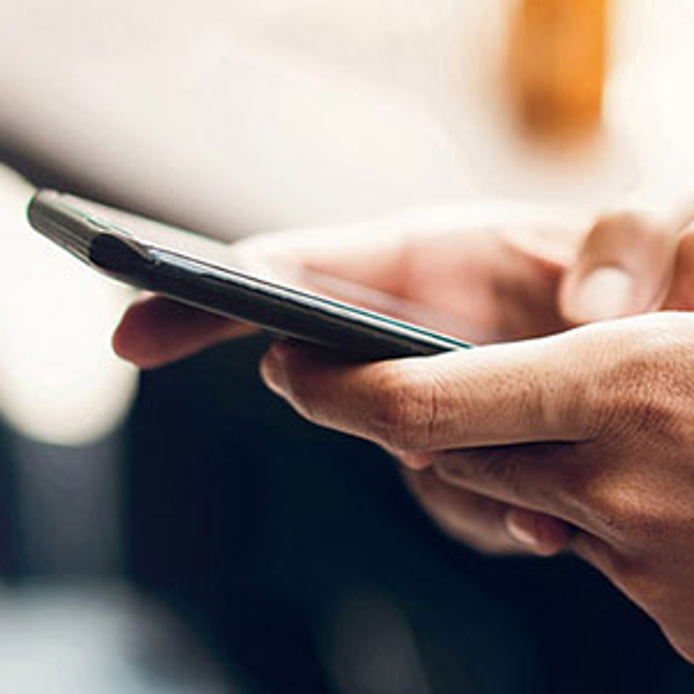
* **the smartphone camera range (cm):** 37.8
